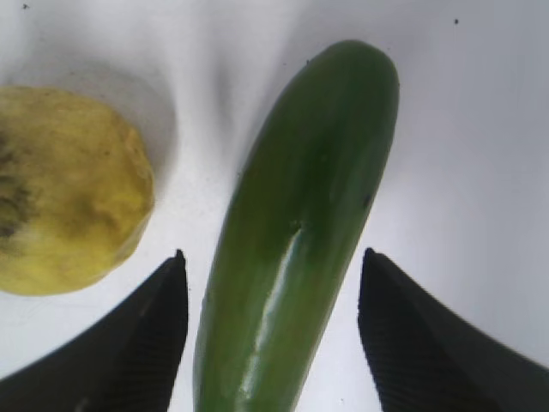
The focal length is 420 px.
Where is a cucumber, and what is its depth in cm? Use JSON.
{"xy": [304, 195], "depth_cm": 13.3}
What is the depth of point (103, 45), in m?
0.16
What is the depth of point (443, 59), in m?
0.15
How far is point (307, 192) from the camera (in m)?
0.13
